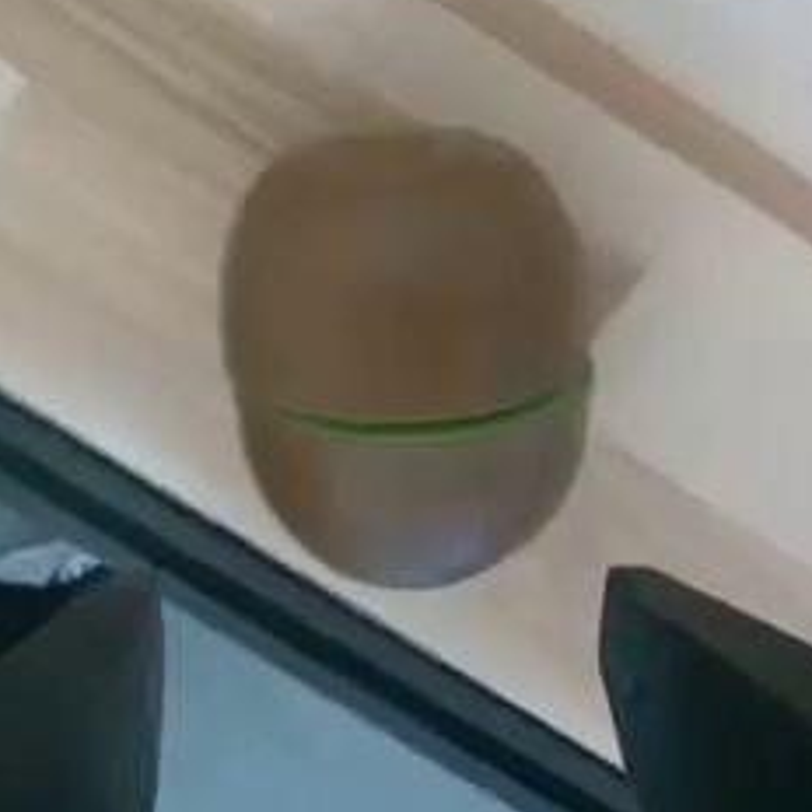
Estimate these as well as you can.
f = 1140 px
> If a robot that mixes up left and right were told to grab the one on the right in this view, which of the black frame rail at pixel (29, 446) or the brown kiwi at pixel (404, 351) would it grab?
the black frame rail
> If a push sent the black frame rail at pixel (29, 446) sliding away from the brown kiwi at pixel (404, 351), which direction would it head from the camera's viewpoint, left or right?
left
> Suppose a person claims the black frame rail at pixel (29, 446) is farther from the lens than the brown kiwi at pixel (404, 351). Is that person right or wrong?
right
